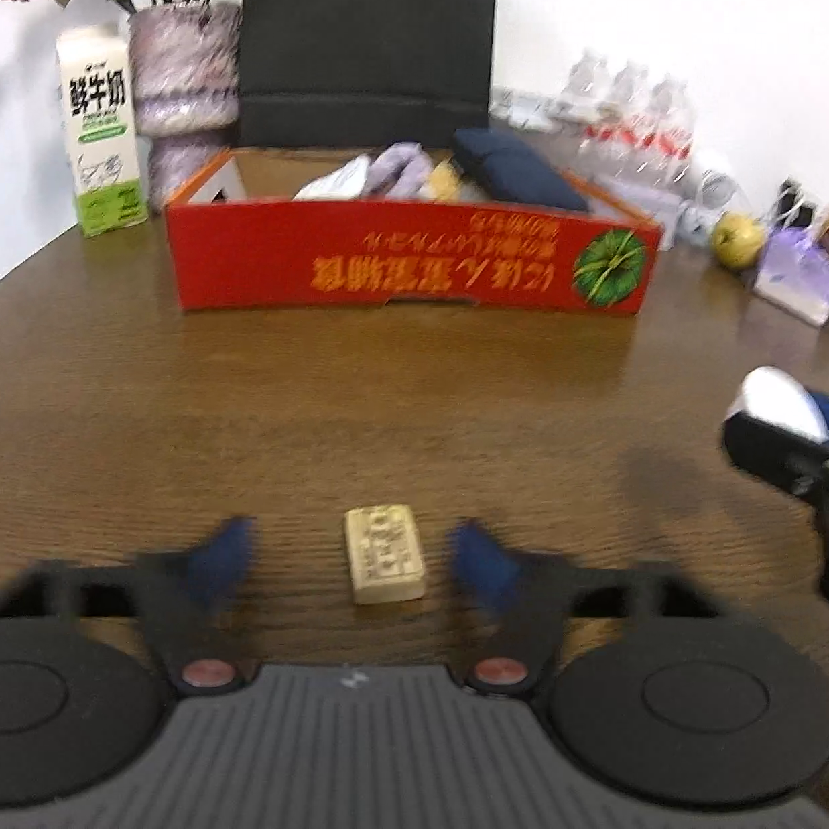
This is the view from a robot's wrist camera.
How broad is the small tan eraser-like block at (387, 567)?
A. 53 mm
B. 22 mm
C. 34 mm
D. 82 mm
B.
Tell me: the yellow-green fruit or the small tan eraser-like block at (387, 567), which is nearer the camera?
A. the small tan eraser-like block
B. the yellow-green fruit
A.
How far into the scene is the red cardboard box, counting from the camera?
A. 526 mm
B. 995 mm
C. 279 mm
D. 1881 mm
C.
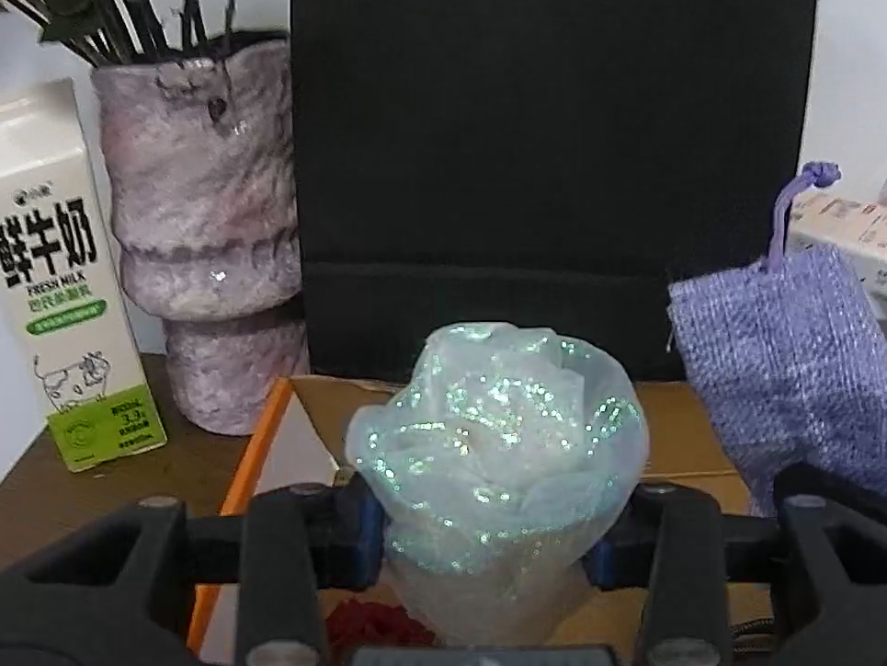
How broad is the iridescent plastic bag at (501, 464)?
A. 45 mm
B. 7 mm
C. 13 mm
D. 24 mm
A.
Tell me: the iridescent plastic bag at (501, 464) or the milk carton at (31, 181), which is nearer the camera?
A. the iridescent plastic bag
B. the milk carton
A.
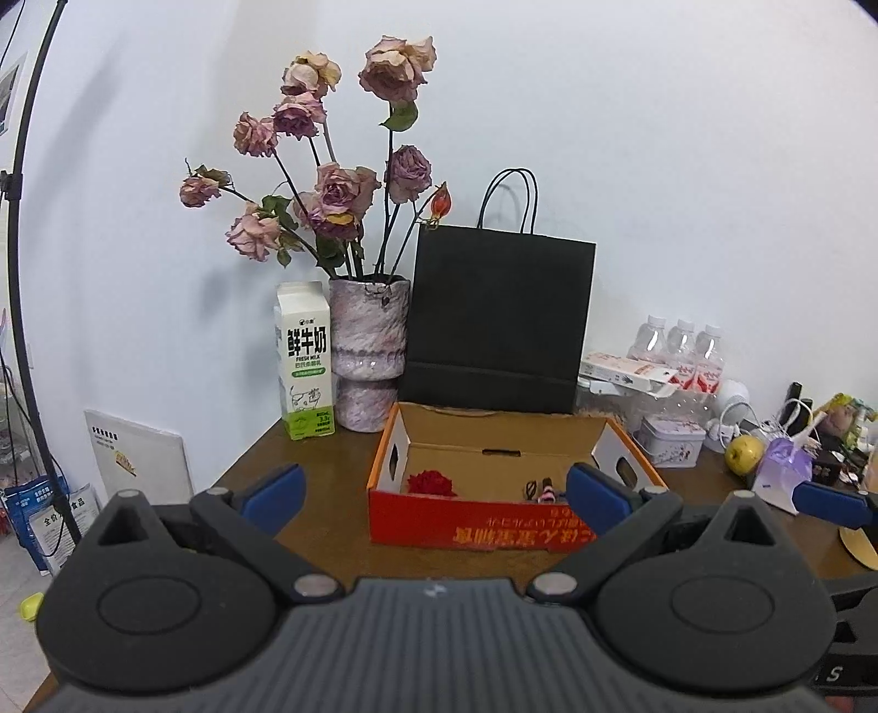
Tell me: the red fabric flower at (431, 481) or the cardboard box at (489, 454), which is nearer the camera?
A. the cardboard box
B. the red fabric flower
B.
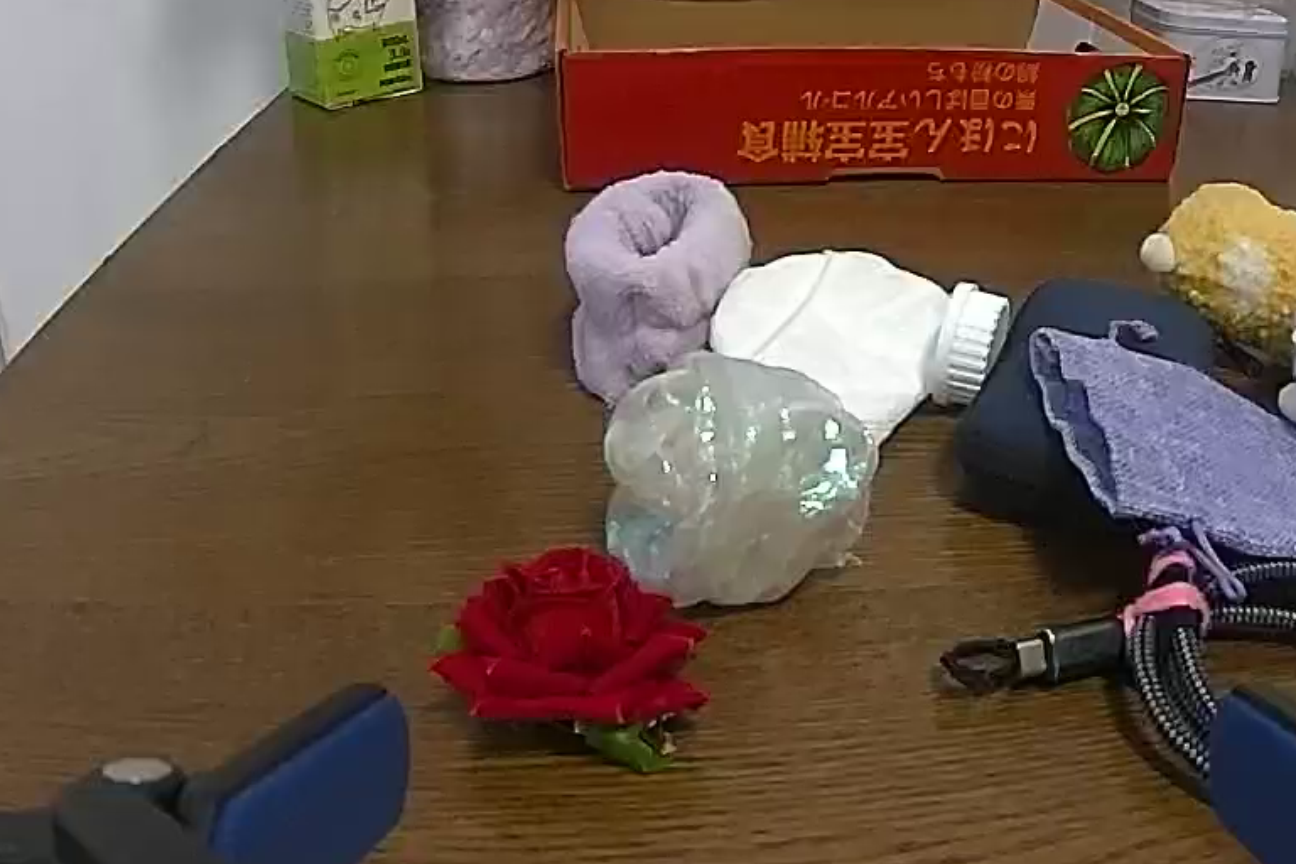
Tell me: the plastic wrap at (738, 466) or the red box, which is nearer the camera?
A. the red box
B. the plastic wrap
B.
